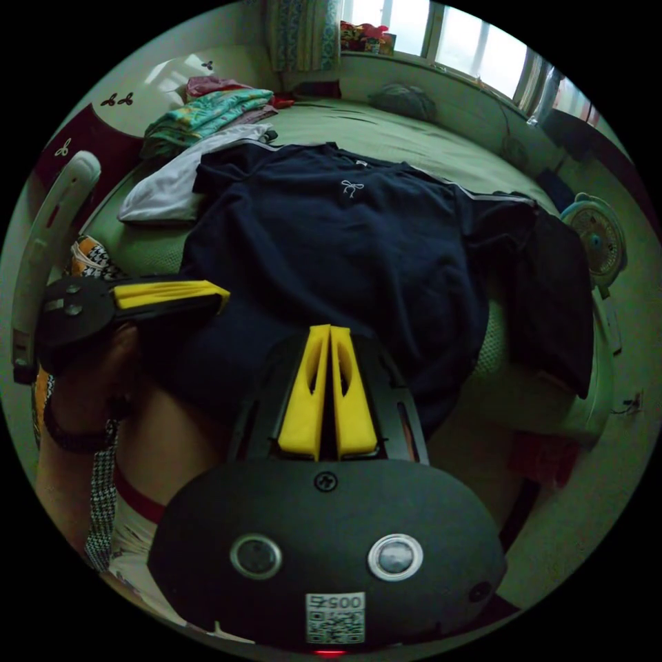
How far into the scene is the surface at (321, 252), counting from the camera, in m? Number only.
0.241
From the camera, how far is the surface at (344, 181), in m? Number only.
0.279
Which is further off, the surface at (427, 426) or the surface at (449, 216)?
surface at (449, 216)
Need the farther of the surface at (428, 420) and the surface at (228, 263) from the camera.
surface at (228, 263)
